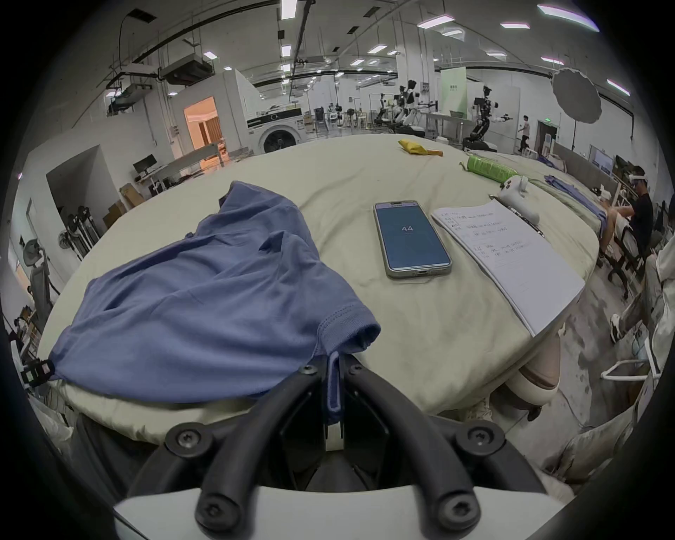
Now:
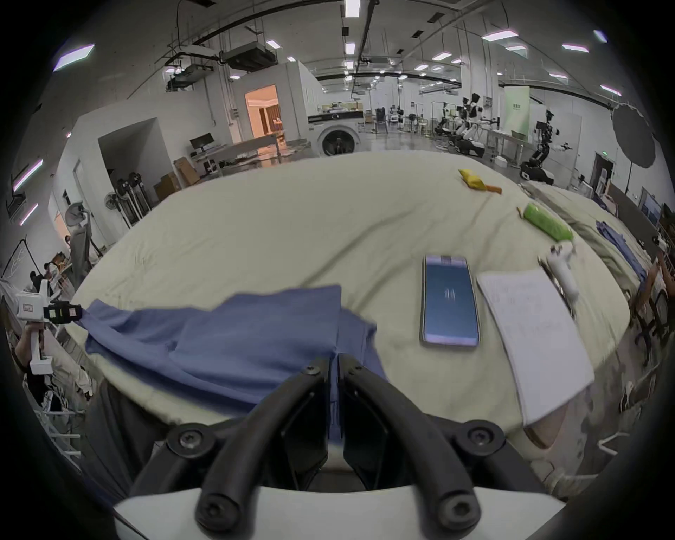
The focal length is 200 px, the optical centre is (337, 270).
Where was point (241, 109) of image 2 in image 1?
[181, 126]
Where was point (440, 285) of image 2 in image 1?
[395, 224]
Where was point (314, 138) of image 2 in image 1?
[255, 142]
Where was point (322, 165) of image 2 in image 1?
[265, 157]
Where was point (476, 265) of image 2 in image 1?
[427, 205]
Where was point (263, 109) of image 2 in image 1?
[202, 123]
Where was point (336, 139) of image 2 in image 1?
[277, 140]
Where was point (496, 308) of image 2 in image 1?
[460, 234]
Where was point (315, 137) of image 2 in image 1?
[255, 141]
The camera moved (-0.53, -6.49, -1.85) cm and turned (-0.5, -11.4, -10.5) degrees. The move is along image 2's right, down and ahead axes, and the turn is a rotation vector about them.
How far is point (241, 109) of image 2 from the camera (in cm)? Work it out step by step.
Same point in image 1: (181, 126)
Lens distortion: too large to triangulate
Depth ~ 479.6 cm
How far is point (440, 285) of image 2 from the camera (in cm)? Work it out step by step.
Same point in image 1: (395, 224)
Lens distortion: too large to triangulate
Depth ~ 25.2 cm
